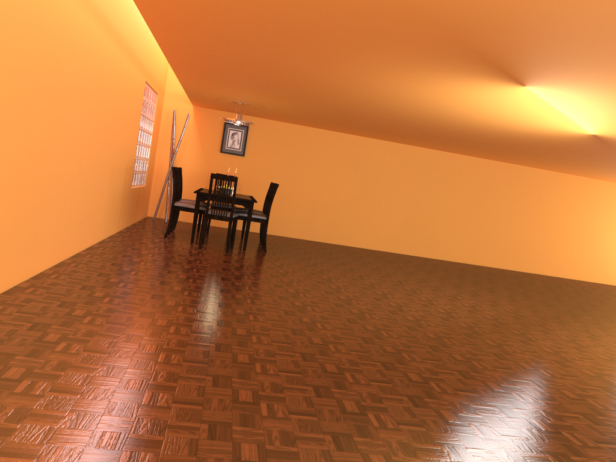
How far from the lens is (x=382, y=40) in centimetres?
302

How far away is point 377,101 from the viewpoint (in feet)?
16.4

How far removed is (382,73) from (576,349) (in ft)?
7.87

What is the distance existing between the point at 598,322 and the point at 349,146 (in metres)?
4.38

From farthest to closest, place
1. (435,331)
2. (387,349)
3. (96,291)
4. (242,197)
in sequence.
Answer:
(242,197) > (435,331) > (96,291) > (387,349)

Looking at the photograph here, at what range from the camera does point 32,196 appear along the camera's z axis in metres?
3.11

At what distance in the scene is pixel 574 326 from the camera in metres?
4.68

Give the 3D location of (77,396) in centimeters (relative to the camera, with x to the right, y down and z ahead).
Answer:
(-79, 57, 182)

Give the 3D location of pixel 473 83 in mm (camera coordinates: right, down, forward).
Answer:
(1139, -1019, 3681)

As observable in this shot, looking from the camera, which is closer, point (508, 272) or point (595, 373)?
point (595, 373)

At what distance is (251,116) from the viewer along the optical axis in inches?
314

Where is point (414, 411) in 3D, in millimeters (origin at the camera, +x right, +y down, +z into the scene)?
(435, 737, 2174)

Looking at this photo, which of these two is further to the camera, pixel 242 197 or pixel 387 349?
pixel 242 197

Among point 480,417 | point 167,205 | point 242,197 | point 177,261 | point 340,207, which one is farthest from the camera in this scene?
point 340,207

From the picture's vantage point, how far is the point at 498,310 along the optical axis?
487cm

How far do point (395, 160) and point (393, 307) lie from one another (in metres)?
4.55

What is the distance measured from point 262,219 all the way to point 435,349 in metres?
3.32

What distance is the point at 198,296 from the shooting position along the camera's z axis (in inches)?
139

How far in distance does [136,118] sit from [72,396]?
182 inches

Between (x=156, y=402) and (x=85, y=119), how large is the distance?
2.75 metres

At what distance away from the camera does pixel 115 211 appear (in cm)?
552

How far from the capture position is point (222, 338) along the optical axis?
2.71 meters

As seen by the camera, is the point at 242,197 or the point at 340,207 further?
the point at 340,207
